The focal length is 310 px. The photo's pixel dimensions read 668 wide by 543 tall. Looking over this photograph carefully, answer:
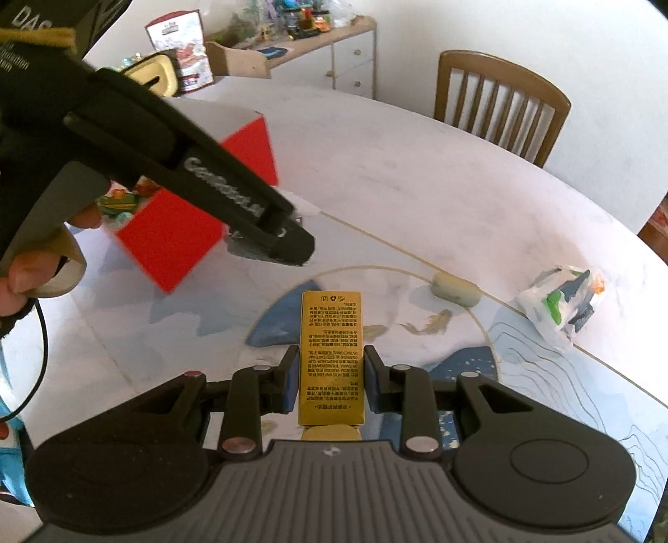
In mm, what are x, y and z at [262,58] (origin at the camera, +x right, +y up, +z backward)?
(-158, 537, -606)

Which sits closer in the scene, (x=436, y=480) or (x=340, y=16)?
(x=436, y=480)

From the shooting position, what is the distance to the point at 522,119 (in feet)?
2.498

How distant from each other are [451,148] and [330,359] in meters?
0.435

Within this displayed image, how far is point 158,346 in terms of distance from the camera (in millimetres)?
287

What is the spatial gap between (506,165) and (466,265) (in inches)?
8.89

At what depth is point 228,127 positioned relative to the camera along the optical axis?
36.2 centimetres

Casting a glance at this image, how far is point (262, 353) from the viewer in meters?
0.280

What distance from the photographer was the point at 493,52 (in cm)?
71.1

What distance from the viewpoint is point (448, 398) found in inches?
3.37

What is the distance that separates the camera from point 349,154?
431 mm

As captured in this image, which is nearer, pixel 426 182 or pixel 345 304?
pixel 345 304

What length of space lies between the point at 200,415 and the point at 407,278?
0.269 m

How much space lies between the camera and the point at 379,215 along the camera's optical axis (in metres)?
0.362

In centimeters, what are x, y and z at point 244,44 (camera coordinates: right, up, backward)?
(-25.4, 71.3, -72.4)

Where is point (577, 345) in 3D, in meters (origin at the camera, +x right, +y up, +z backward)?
(0.267, -0.069, -0.255)

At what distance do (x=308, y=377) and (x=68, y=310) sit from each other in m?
0.397

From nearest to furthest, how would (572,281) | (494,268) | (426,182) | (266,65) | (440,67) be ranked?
(572,281) < (494,268) < (426,182) < (266,65) < (440,67)

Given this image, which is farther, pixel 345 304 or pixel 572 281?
pixel 572 281

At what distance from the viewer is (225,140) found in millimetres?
288

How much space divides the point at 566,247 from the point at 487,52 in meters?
0.839

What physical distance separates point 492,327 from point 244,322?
0.244 m

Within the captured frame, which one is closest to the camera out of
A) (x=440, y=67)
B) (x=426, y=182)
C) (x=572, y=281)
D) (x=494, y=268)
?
(x=572, y=281)
